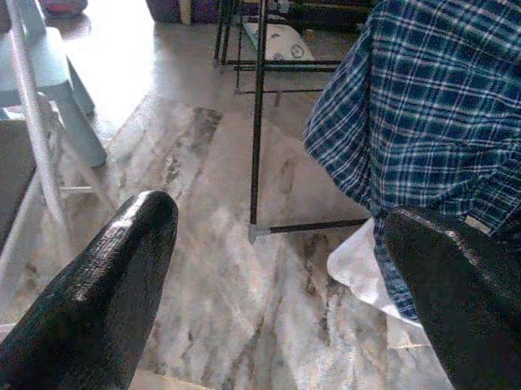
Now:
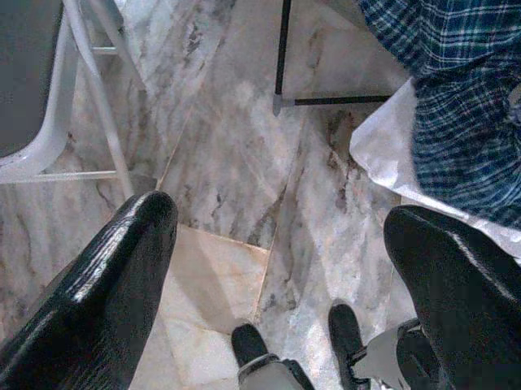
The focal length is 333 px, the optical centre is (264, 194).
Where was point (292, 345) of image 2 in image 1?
out of view
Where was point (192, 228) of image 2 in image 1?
[159, 375]
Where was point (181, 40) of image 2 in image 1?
[160, 171]
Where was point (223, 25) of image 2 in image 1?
[200, 157]
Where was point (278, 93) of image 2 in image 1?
[253, 222]
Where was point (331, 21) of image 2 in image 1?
[301, 151]
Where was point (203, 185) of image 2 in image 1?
[173, 321]
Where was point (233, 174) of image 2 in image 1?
[206, 306]
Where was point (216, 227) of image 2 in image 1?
[187, 371]
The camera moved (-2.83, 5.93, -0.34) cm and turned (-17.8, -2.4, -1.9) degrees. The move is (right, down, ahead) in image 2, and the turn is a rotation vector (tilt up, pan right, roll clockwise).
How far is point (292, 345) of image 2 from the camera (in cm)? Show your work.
In image 1: out of view, so can't triangulate
Estimated depth: about 72.5 cm
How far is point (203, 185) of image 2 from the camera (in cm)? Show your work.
In image 1: (173, 321)
Lens distortion: small
Corrected for the turn = (173, 321) rotated by (17.8, 2.4, 1.9) degrees = (191, 209)
Shift in y = 209 - 185 = 24 px
Pixels from centre = 209 - 194 = 15 px
Depth = (focal length * move down - pixels from centre * move ahead) / shift = (333 * 5.93 - 15 * (-0.34)) / 24 = (1974.69 - (-5.1)) / 24 = 1979.79 / 24 = 82.5 cm
